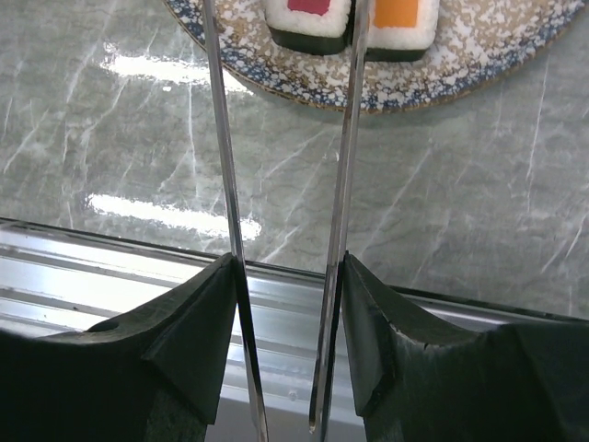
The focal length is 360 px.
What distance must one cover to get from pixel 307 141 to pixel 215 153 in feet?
0.19

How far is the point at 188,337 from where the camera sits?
86mm

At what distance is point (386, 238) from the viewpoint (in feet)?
0.73

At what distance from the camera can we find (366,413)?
0.09 meters

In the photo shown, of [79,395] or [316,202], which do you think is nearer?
[79,395]

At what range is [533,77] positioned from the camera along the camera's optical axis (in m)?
0.20

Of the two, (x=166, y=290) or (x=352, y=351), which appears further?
(x=166, y=290)

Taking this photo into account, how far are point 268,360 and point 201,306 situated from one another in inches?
6.25

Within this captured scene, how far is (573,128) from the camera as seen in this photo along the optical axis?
0.21 m

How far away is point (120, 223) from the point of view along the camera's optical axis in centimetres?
23.6

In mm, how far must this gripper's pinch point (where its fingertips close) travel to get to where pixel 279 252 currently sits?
81

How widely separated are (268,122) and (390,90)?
0.07m

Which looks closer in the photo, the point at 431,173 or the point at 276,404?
the point at 431,173

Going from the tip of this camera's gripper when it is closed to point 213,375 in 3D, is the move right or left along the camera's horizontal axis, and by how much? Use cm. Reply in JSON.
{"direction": "left", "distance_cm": 2.2}

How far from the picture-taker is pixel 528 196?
0.21 m

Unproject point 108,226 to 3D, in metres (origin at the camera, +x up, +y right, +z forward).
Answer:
(-0.005, -0.127, 0.236)

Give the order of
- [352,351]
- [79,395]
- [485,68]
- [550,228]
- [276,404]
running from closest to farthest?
1. [79,395]
2. [352,351]
3. [485,68]
4. [550,228]
5. [276,404]

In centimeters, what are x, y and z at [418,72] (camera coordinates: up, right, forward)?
(8.0, 6.4, 19.6)

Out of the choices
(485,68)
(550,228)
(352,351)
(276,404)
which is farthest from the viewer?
(276,404)

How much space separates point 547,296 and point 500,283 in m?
0.03

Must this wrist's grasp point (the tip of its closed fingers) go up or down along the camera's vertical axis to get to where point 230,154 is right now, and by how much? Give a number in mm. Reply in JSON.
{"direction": "up", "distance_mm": 58}

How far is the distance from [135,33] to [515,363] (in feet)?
0.83

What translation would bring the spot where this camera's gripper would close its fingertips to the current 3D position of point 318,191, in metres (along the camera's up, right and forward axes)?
(0.036, 0.016, 0.073)

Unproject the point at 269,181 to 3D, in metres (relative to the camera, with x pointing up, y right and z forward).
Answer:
(0.023, -0.020, 0.224)

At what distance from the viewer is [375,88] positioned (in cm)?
19.6

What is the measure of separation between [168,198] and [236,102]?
7.4 centimetres

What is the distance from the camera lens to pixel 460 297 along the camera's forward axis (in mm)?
225
